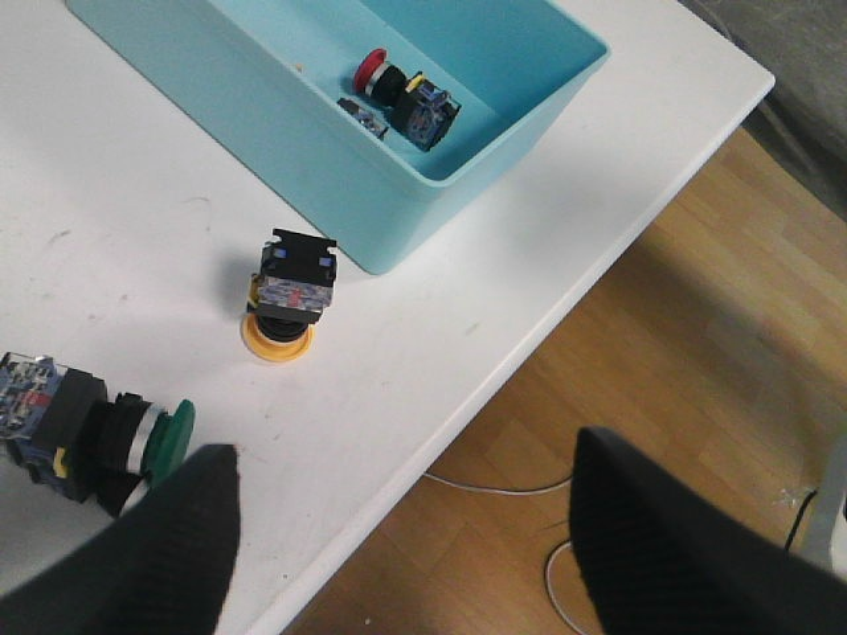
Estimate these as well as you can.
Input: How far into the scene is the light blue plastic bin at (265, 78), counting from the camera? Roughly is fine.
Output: approx. 361 mm
